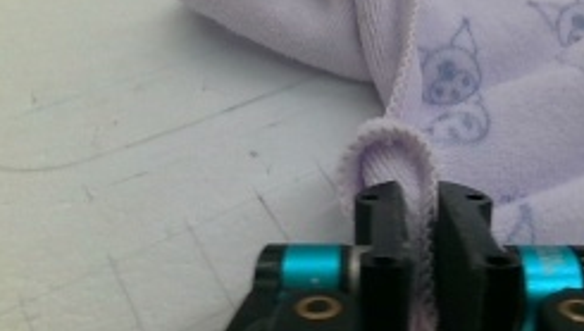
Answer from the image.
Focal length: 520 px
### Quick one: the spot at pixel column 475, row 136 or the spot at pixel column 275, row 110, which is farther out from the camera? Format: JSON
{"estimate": "spot at pixel column 275, row 110"}

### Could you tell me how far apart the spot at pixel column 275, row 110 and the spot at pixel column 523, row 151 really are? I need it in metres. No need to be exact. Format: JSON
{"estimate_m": 0.07}

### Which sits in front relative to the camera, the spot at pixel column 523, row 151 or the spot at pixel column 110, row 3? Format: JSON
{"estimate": "spot at pixel column 523, row 151"}

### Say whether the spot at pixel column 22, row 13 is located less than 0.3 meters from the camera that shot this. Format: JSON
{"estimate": true}

